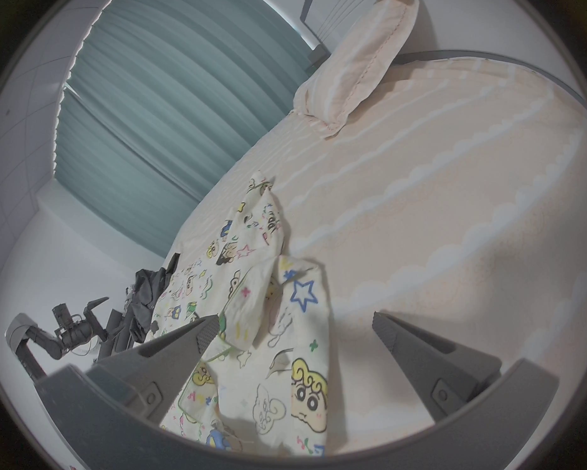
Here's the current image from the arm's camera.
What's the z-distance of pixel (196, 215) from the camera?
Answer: 99 centimetres
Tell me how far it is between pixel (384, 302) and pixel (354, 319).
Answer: 2 centimetres
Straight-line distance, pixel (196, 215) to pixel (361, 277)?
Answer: 114 centimetres
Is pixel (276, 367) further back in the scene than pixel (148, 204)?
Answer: nope
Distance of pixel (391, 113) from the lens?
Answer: 20 centimetres
